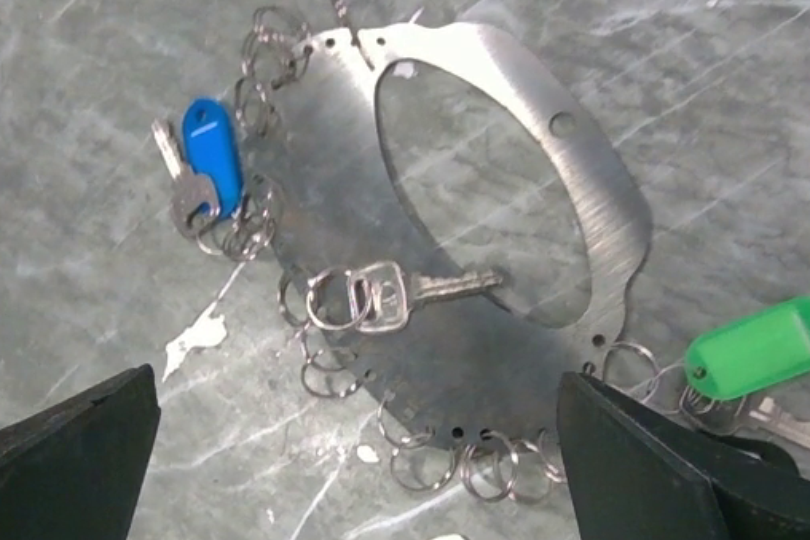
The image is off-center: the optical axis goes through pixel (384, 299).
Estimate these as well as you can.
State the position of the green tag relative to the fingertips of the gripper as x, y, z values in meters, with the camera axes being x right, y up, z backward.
(0.132, 0.006, -0.065)
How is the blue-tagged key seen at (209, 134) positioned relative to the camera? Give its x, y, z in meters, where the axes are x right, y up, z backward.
(-0.069, 0.065, -0.272)
